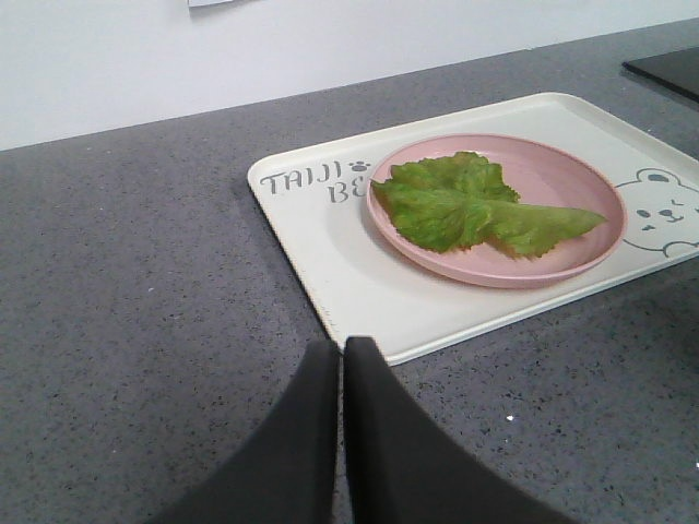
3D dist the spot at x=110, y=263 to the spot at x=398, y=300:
22.8 centimeters
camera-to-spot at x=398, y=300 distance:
37.5 centimeters
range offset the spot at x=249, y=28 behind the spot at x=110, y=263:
16.9 centimeters
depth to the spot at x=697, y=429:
29.1 centimeters
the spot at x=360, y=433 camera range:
9.1 centimeters
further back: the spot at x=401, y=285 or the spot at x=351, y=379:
the spot at x=401, y=285
